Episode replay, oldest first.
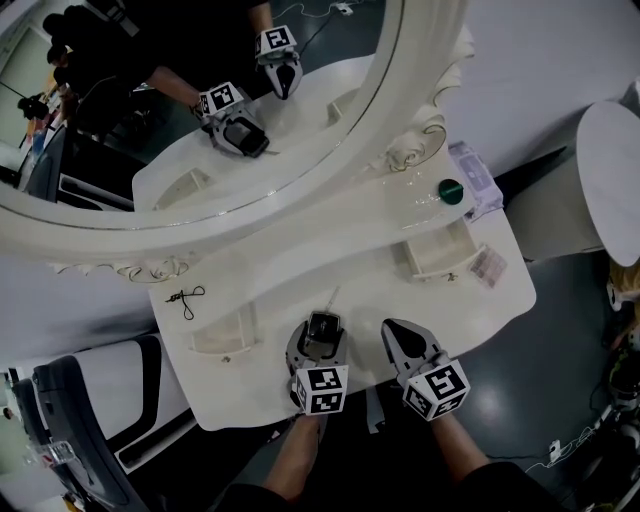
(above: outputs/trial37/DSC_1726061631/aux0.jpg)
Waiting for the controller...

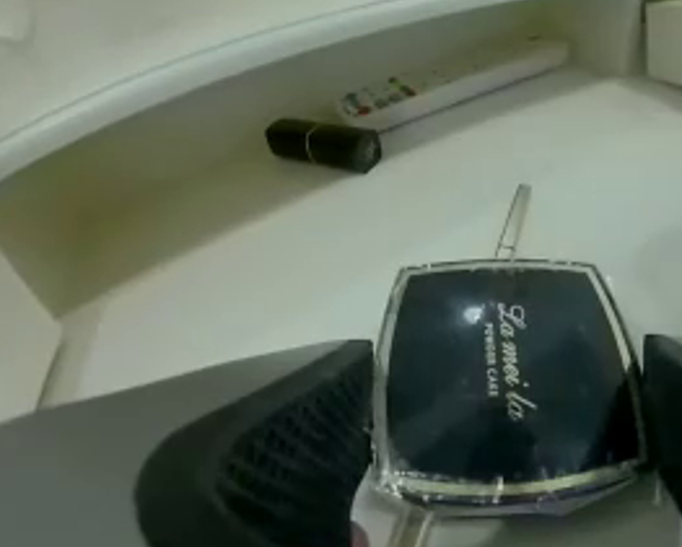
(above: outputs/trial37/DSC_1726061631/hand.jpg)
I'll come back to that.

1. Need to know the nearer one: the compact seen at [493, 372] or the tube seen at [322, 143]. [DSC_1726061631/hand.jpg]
the compact
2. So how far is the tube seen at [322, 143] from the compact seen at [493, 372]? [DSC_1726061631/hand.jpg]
6.6 in
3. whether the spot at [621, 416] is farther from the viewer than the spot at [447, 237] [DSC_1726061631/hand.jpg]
no
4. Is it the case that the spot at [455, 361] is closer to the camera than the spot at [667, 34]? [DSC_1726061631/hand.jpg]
yes
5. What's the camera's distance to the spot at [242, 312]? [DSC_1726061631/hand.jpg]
7.0 in
